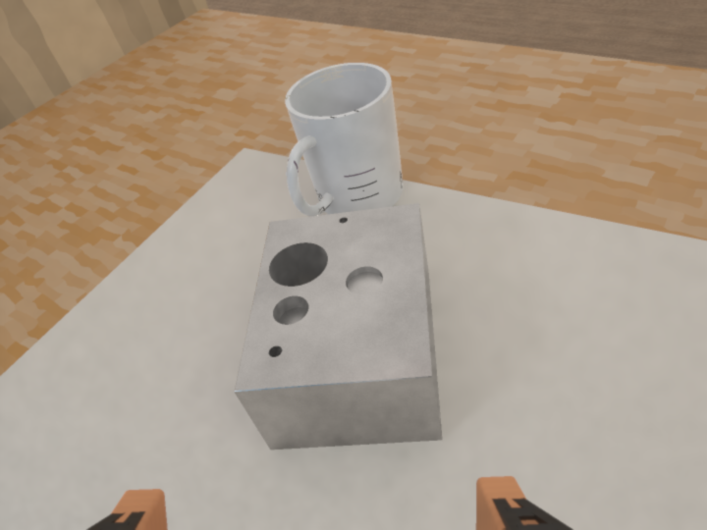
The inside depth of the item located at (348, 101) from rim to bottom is 4.4 inches.
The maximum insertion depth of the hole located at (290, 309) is 0.5 inches.
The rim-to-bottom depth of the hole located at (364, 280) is 0.2 inches.
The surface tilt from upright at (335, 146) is 2 degrees.
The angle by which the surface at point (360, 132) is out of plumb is 2 degrees.
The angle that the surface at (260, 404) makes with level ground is 90 degrees.
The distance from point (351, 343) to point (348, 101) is 11.5 inches.
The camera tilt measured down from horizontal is 44 degrees.
